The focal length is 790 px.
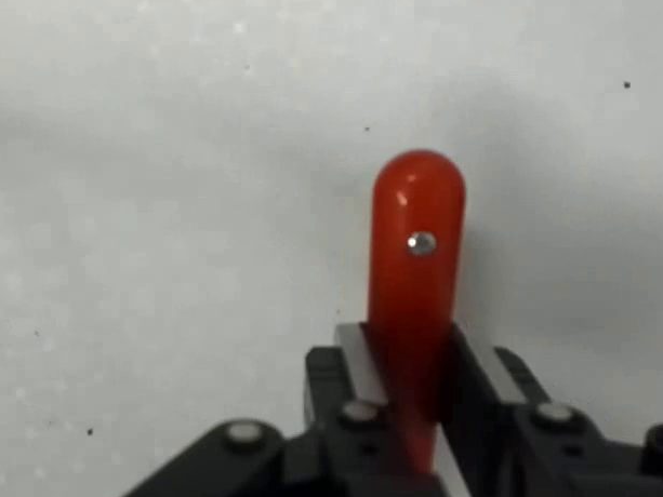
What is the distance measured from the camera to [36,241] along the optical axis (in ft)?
0.68

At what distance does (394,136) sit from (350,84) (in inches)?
0.67

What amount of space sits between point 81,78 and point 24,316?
0.07 metres

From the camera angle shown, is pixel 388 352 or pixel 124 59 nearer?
pixel 388 352

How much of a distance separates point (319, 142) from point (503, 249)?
5.5 centimetres

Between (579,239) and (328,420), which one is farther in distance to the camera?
(579,239)

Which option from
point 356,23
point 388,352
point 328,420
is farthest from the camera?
point 356,23

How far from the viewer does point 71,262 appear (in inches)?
8.23

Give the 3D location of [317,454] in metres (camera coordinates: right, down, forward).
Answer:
(-0.002, 0.033, 0.126)

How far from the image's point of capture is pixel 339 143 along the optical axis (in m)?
0.21

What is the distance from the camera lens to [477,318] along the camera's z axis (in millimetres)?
210

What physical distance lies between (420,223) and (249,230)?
67 millimetres

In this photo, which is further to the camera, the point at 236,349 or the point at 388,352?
the point at 236,349

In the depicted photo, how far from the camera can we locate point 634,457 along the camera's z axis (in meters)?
0.13

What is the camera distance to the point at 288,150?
0.21m

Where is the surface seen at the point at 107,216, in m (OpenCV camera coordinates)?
(-0.060, -0.009, 0.208)

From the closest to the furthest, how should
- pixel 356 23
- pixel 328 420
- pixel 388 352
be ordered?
pixel 328 420, pixel 388 352, pixel 356 23

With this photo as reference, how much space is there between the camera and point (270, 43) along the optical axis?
20.4 cm

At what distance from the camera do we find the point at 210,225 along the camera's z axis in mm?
208

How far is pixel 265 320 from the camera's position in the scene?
0.21m

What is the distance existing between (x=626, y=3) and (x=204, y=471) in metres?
0.16

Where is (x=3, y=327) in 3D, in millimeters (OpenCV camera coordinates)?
(-90, 22, 211)

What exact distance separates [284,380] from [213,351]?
0.02 metres
